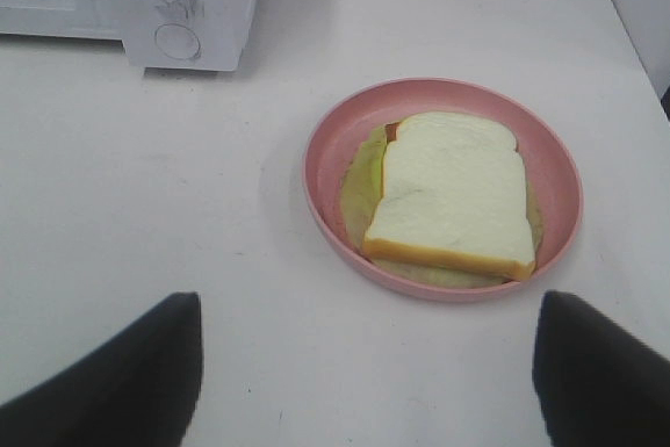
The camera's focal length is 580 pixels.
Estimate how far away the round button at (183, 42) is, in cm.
48.6
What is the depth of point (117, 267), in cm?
40.1
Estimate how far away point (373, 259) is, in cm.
38.4
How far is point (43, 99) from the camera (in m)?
0.503
